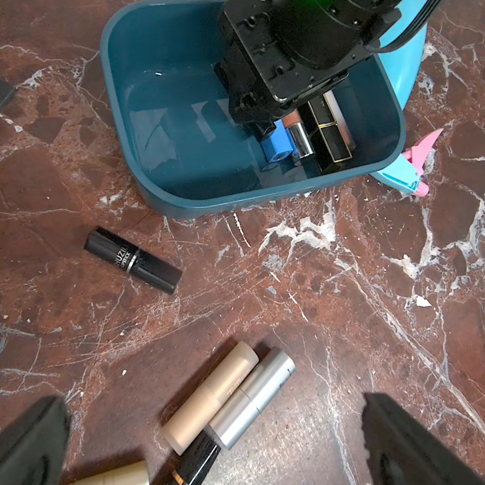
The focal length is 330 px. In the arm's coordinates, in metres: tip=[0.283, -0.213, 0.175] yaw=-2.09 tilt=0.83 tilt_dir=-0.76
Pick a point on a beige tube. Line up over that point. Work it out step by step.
Beige tube: pixel (197, 411)
Where the gripper would land: (158, 372)
Gap right in the image ≈ 0.026 m
Gap up in the image ≈ -0.024 m
Image right, in the arm's axes = (cos(yaw), sin(yaw)) = (cos(-2.09), sin(-2.09)) = (-0.496, -0.868)
Image up, in the arm's axes = (-sin(yaw), cos(yaw)) = (0.868, -0.496)
Move = gap right × image right + gap up × image up = 0.026 × (-0.496, -0.868) + (-0.024) × (0.868, -0.496) = (-0.034, -0.011) m
New position = tip + move = (0.283, -0.213) + (-0.034, -0.011) = (0.249, -0.224) m
Distance to move = √((-0.034)² + (-0.011)²) = 0.036 m
Lined up already (within 0.02 m)? 0.036 ≥ 0.02, so no
